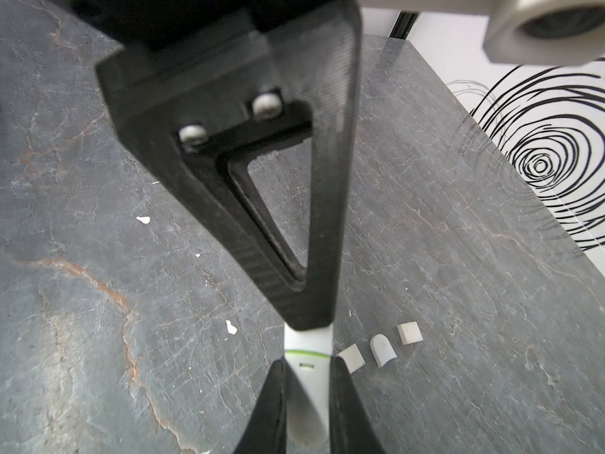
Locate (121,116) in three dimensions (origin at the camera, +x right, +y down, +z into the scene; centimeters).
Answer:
(-4.5, -2.6, 6.4)

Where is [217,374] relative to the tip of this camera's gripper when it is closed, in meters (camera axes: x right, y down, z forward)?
(-0.064, 0.049, 0.089)

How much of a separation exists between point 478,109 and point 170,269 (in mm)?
620

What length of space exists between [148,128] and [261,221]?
42 mm

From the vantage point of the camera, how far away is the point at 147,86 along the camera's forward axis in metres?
0.06

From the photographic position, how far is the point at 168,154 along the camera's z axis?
0.221 feet

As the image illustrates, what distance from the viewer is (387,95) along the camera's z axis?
44.4 centimetres

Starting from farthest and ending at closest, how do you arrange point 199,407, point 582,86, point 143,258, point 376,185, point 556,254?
1. point 582,86
2. point 556,254
3. point 376,185
4. point 143,258
5. point 199,407

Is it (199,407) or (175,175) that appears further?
(199,407)

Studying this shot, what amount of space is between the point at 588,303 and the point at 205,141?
0.49 metres

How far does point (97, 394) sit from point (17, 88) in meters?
0.29

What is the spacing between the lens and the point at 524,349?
26.5 centimetres

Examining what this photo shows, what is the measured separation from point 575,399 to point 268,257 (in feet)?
1.21

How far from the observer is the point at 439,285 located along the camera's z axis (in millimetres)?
275

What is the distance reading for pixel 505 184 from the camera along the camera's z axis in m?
0.41

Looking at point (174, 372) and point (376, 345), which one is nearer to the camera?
point (174, 372)

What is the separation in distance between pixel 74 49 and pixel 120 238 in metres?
0.25

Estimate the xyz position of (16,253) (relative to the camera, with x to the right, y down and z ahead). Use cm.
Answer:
(-20.9, 1.8, 18.8)

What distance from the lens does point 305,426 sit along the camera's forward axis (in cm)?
6.3

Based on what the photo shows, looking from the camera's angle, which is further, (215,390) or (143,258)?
(143,258)

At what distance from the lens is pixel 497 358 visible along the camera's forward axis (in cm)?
25.1

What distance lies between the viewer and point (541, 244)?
359mm

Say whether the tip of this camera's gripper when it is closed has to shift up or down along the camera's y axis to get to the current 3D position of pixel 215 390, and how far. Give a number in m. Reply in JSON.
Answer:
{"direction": "down", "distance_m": 0.057}

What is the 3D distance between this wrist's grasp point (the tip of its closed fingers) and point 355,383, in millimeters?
136

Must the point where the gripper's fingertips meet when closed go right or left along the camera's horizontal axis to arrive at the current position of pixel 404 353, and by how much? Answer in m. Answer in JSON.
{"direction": "right", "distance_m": 0.090}

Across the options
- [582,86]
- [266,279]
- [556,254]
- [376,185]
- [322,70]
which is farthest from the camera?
[582,86]

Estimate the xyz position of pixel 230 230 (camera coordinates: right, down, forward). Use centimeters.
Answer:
(-2.1, 0.1, 7.6)
